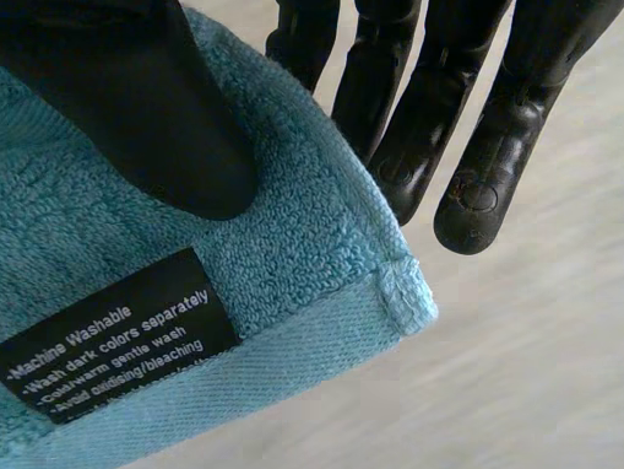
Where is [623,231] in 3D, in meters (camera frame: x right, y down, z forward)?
(0.421, -0.004, 0.644)

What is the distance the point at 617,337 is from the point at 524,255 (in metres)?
0.20

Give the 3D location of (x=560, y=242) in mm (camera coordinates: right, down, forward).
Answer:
(331, 11, 637)

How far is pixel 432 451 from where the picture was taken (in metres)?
0.66

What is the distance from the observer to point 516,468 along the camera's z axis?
69.1 cm

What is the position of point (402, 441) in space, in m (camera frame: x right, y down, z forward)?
(0.123, 0.281, 0.651)

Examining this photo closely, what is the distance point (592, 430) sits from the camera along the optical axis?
699 mm

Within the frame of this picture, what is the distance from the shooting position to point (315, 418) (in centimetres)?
62.1

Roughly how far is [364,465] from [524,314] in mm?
297

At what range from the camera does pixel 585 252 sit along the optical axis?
643mm

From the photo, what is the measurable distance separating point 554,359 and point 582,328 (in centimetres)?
5.8

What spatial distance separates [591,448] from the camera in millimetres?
706

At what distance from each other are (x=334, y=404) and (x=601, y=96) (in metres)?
0.52

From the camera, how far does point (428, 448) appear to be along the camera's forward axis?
660 mm

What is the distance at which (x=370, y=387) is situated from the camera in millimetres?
627

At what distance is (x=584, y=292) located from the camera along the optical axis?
65.3 cm

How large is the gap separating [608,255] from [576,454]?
0.995ft

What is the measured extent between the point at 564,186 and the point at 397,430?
39.1 cm
